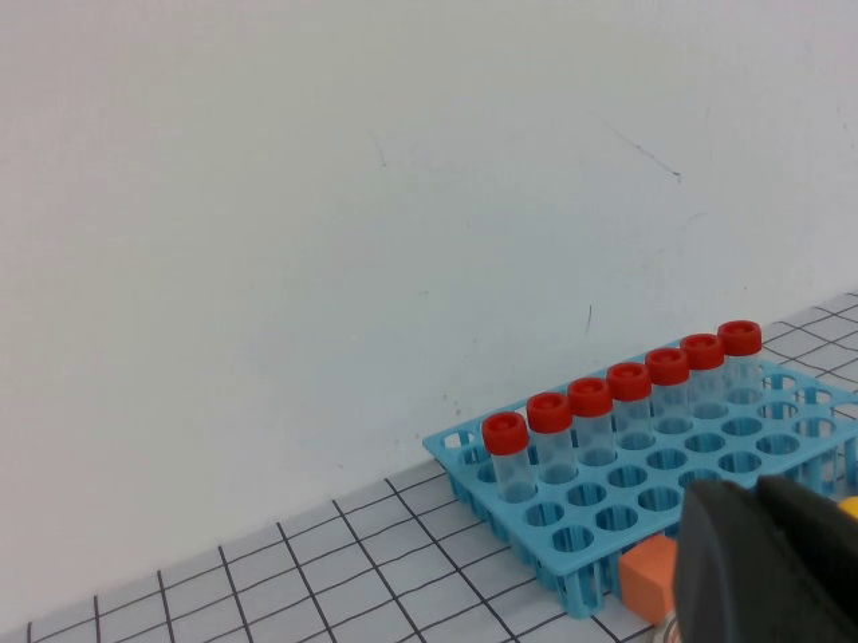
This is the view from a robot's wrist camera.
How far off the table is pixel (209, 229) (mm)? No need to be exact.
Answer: 249mm
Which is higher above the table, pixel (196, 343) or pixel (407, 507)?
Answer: pixel (196, 343)
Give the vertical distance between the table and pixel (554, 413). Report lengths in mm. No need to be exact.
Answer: 110mm
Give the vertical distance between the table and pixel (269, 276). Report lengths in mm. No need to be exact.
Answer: 204mm
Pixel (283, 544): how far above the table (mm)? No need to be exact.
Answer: 0mm
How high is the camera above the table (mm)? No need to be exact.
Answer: 354mm
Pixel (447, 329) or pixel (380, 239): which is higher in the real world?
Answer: pixel (380, 239)
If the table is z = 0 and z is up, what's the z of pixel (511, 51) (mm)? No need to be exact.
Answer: 327mm
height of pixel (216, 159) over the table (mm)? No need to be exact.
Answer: 297mm
